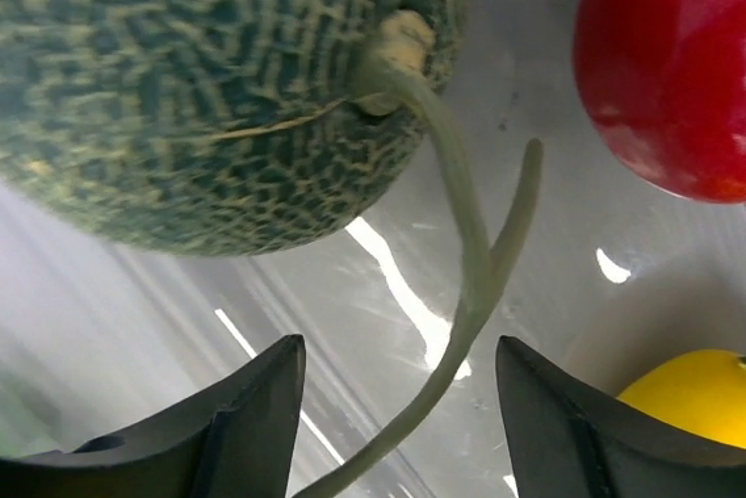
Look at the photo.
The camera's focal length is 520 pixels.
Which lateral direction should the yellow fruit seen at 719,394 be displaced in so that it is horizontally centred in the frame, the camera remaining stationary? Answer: left
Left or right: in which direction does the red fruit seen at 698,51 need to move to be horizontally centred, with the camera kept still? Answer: left
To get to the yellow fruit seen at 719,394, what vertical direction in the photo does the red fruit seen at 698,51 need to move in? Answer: down
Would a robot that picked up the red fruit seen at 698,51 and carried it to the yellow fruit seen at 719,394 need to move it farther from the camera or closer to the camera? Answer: farther
